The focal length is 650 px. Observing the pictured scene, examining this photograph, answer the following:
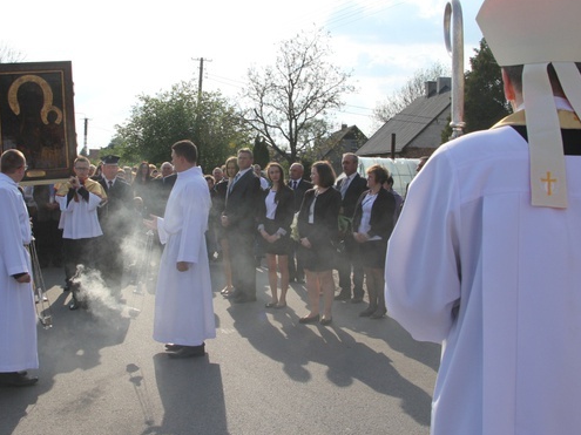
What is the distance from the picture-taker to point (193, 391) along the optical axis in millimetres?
5560

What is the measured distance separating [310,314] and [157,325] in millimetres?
2260

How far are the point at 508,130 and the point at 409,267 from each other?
52 cm

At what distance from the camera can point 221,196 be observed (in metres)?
11.9

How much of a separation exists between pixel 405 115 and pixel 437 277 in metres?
54.3

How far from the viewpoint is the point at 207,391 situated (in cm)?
556

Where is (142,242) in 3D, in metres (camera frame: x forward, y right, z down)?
(12.02, -2.76, 0.46)

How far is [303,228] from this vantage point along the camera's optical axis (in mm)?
8386

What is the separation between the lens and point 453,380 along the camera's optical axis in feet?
6.74

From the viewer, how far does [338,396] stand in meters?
5.46

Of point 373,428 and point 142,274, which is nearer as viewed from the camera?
point 373,428

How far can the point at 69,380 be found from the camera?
19.1ft

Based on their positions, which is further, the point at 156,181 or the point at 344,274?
the point at 156,181

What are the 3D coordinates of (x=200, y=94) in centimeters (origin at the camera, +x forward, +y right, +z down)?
(4084, -572, -781)

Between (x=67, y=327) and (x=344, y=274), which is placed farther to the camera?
(x=344, y=274)

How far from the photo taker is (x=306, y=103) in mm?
44989

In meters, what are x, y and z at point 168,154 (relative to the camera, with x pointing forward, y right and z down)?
(39.25, -7.44, -3.86)

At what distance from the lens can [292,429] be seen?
474 centimetres

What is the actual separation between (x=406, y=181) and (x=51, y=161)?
17.3 metres

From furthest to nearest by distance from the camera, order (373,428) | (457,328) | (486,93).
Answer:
1. (486,93)
2. (373,428)
3. (457,328)

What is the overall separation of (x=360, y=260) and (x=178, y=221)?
3233 millimetres

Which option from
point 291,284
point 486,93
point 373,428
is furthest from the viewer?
point 486,93

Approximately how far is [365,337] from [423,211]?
5614 mm
